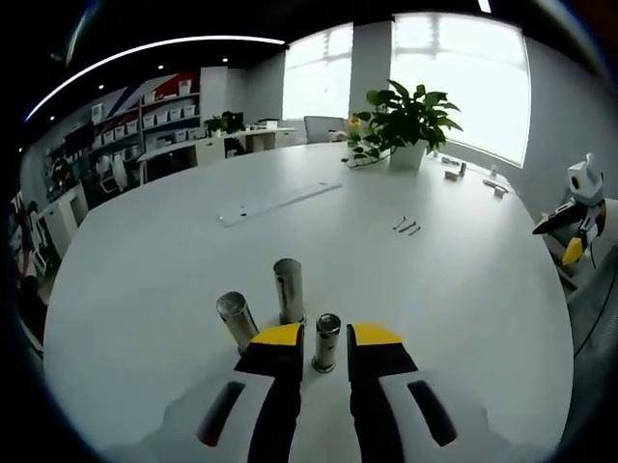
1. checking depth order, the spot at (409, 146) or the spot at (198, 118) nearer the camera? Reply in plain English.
Between the spot at (409, 146) and the spot at (198, 118), the one more in the foreground is the spot at (409, 146).
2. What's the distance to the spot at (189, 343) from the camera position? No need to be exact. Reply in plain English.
Measured from the camera, the spot at (189, 343) is 133 mm away.
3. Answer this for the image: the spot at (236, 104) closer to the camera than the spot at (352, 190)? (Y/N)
N.
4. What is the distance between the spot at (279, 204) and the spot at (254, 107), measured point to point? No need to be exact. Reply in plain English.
The Euclidean distance from the spot at (279, 204) to the spot at (254, 107) measures 5204 mm.
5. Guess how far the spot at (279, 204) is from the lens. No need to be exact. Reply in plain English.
The distance from the camera to the spot at (279, 204) is 375 mm.
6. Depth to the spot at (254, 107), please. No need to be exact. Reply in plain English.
The distance from the camera to the spot at (254, 107) is 4193 mm.
